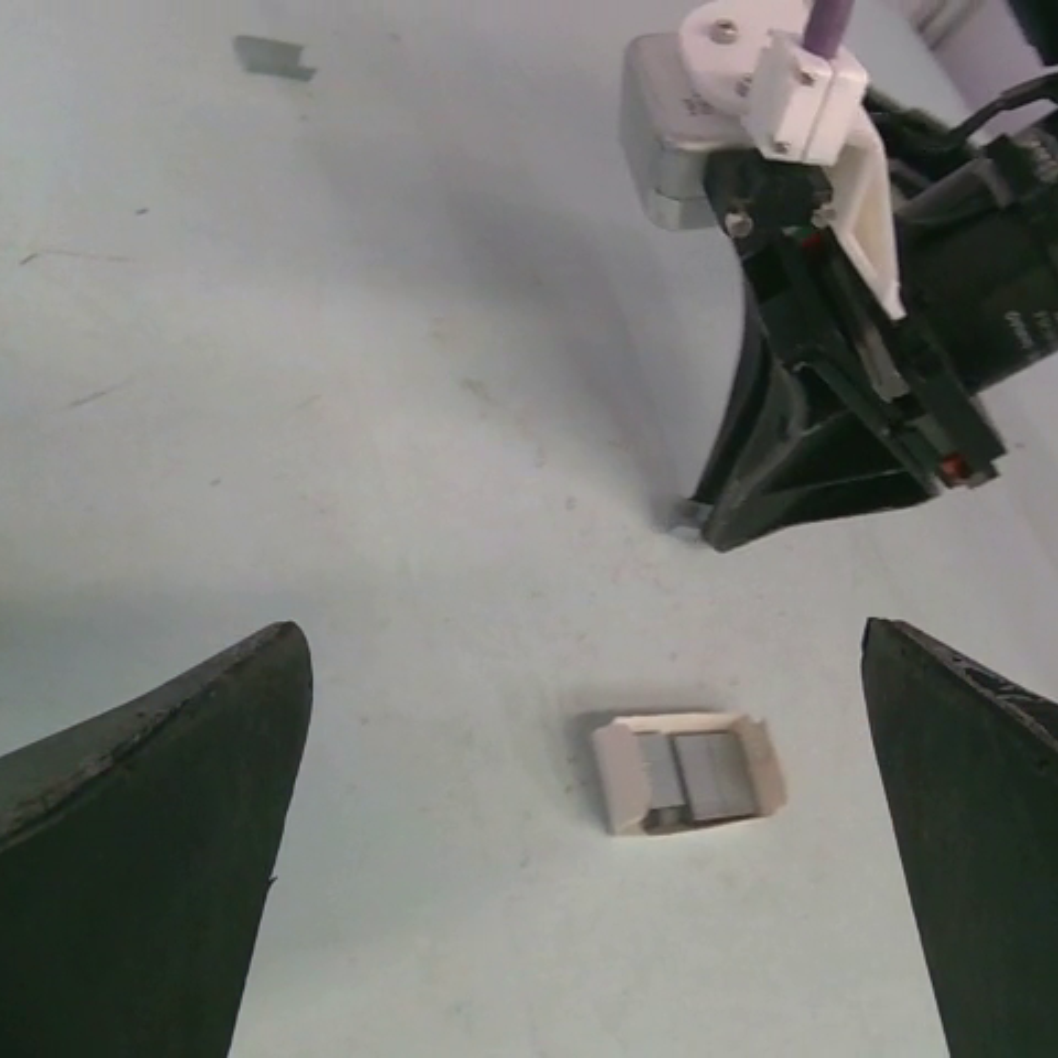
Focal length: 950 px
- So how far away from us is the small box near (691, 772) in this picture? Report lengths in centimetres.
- 29.1 centimetres
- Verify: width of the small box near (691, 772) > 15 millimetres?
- yes
